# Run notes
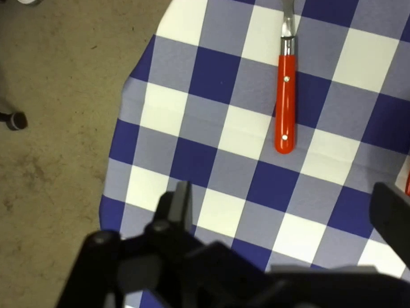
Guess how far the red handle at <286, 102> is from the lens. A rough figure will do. About 28 cm.
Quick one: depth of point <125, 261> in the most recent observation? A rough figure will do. About 10 cm.
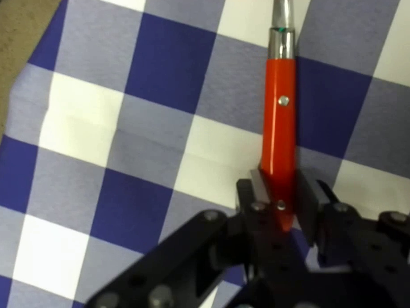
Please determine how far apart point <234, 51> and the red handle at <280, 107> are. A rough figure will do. About 4 cm.
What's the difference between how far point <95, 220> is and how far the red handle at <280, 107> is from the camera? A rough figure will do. About 4 cm.
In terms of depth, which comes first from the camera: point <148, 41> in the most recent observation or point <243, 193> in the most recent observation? Point <243, 193> in the most recent observation.
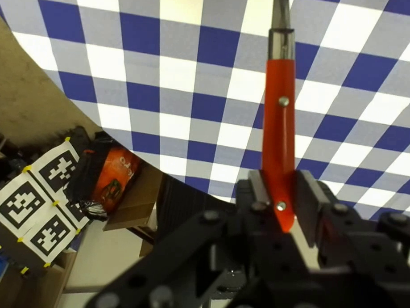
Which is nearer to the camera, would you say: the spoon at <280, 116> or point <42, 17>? The spoon at <280, 116>.
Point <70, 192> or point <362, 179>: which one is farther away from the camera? Point <70, 192>.
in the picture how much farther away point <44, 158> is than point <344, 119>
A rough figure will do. About 128 cm.
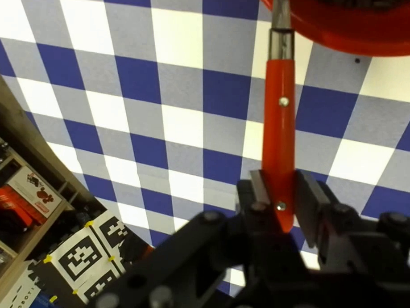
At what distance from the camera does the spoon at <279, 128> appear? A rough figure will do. About 16 cm.
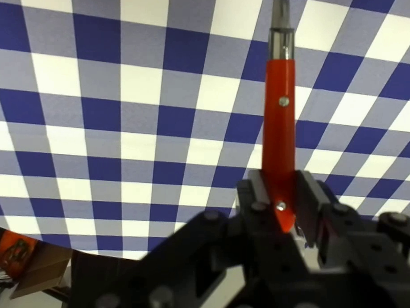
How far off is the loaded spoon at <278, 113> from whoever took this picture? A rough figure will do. About 16 cm.
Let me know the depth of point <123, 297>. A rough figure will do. About 8 cm.
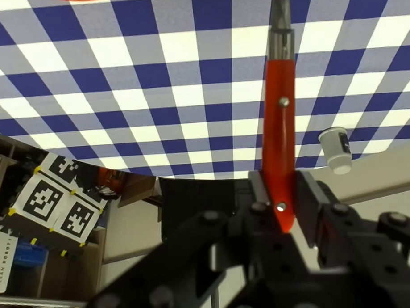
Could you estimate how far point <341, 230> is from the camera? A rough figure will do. About 11 cm.
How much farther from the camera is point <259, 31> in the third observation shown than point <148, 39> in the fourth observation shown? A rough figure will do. 6 cm.
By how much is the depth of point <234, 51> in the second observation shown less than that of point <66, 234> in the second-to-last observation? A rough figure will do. 35 cm.
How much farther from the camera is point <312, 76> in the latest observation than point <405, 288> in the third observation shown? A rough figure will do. 35 cm.
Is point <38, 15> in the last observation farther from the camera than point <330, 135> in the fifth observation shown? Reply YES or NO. NO.
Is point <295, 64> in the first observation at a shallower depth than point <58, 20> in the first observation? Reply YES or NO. YES.
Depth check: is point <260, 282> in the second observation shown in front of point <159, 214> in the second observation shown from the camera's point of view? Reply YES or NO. YES.
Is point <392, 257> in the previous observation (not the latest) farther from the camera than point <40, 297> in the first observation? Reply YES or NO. NO.
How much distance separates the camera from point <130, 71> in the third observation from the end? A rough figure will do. About 30 cm.
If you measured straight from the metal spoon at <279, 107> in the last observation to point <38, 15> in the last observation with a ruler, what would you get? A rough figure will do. About 30 cm.
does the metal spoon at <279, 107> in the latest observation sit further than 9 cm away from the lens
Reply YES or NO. YES.
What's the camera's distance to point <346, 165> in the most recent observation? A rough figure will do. About 51 cm.
